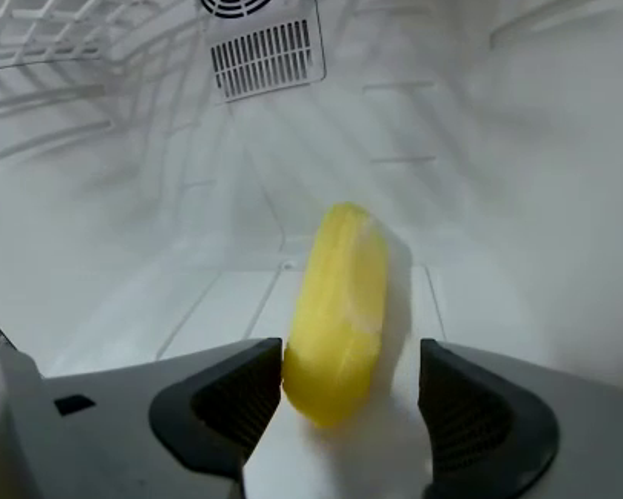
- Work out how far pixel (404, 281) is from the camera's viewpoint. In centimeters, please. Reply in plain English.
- From the lens, pixel (404, 281) is about 16.5 centimeters away.
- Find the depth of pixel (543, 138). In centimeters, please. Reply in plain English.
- The z-distance from the camera to pixel (543, 138) is 6.7 centimeters.
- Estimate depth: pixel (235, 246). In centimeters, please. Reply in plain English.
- Relative to the camera, pixel (235, 246) sits at a depth of 25.4 centimeters.
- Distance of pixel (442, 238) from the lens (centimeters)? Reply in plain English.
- The estimated depth of pixel (442, 238) from the camera is 17.8 centimeters.
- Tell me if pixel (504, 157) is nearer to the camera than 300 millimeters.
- yes
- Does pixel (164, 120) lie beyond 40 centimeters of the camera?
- no
